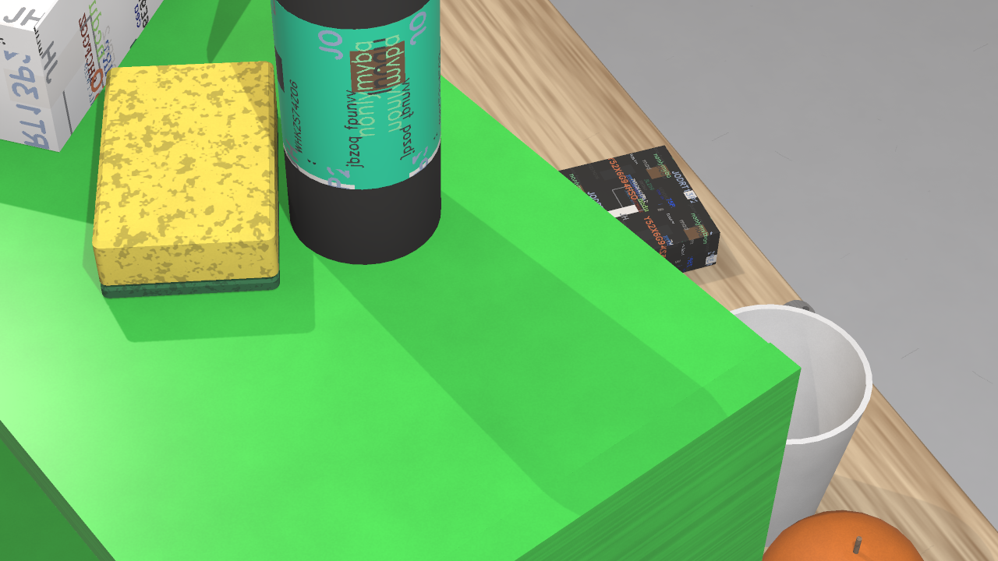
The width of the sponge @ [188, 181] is 3 inches.
